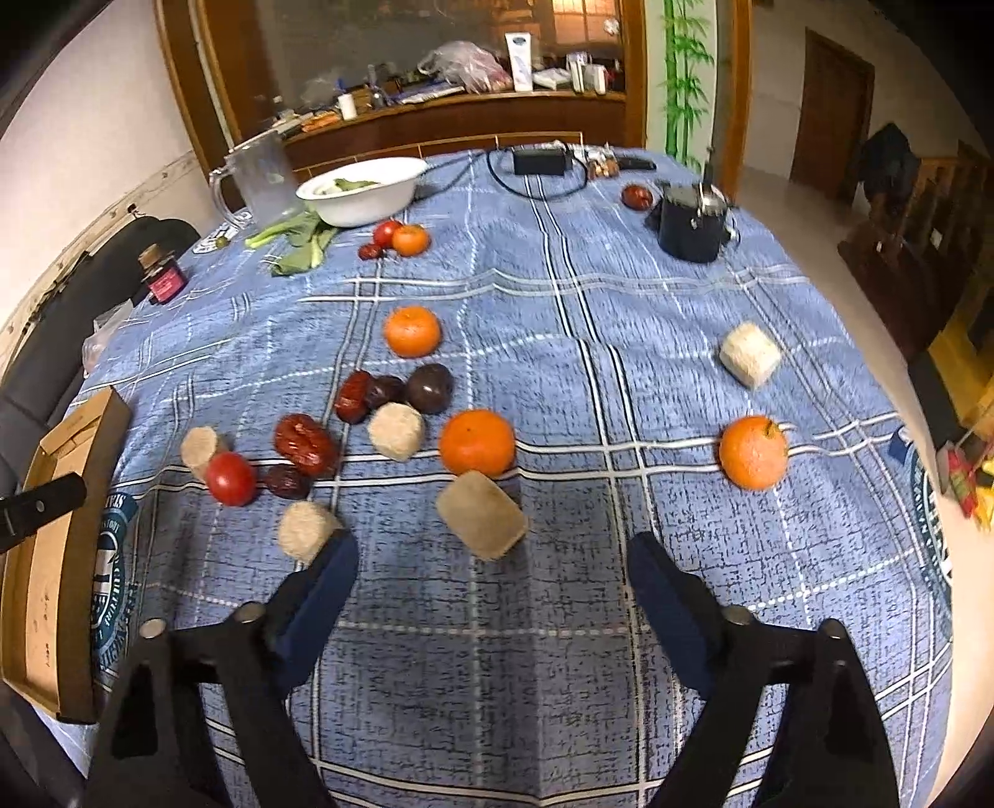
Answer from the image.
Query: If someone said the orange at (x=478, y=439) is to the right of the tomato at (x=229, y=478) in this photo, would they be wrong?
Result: no
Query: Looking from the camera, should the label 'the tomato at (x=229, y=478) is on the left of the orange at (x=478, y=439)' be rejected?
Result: no
